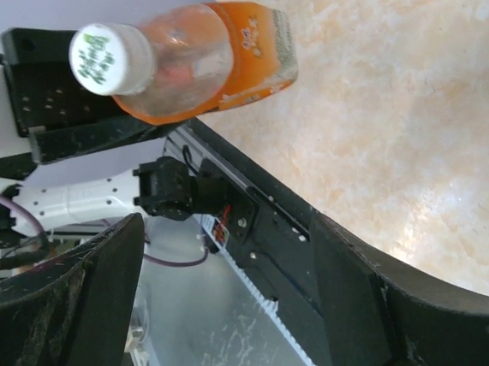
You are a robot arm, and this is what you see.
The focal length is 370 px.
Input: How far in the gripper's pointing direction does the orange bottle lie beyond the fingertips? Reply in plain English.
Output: 7.3 cm in the pointing direction.
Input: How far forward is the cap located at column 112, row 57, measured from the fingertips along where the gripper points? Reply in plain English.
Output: The cap located at column 112, row 57 is 5.0 cm ahead.
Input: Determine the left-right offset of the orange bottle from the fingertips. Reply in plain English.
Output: For the orange bottle: 1.9 cm to the left.
